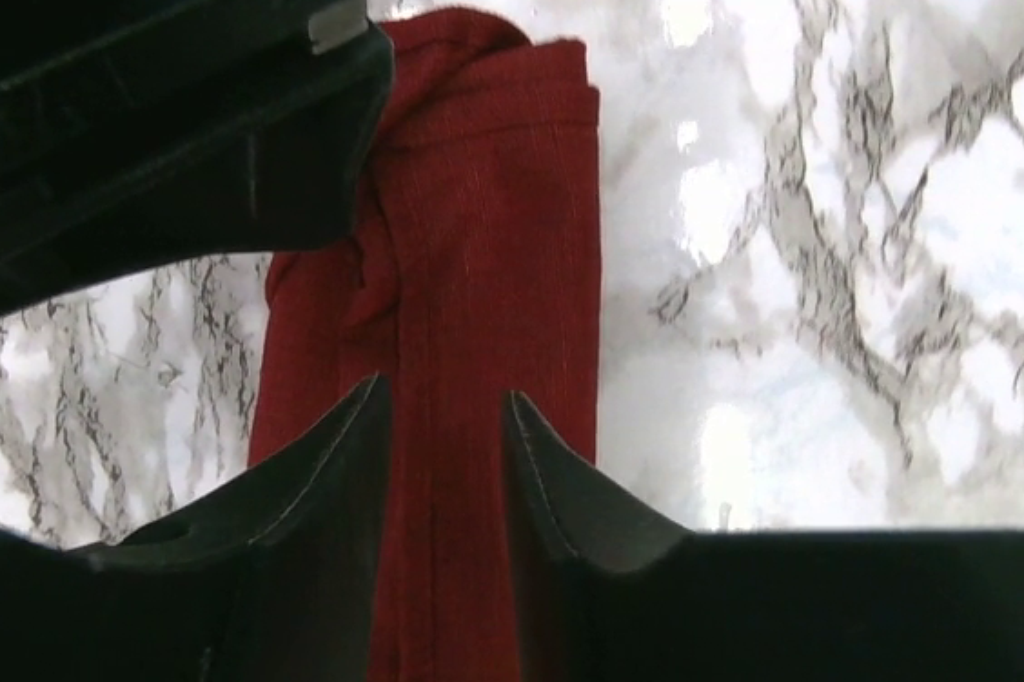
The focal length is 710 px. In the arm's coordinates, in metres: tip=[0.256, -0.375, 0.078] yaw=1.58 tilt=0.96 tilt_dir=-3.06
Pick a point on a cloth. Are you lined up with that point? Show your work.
Cloth: at (462, 291)
Going straight down, the gripper lands at: (458, 402)
Gap right in the picture: about 0.000 m
Gap up in the picture: about 0.029 m
Picture right, in the arm's axes = (cos(yaw), sin(yaw)) = (cos(1.58), sin(1.58)) = (-0.009, 1.000)
Picture up, in the arm's axes = (-sin(yaw), cos(yaw)) = (-1.000, -0.009)
Move = gap right * picture right + gap up * picture up = 0.000 * (-0.009, 1.000) + 0.029 * (-1.000, -0.009) = (-0.029, 0.000) m
New position = tip + move = (0.256, -0.375) + (-0.029, 0.000) = (0.227, -0.375) m
Distance to move = sqrt((-0.029)^2 + 0.000^2) = 0.029 m
Lined up (within 0.02 m)? 0.029 >= 0.02, so no
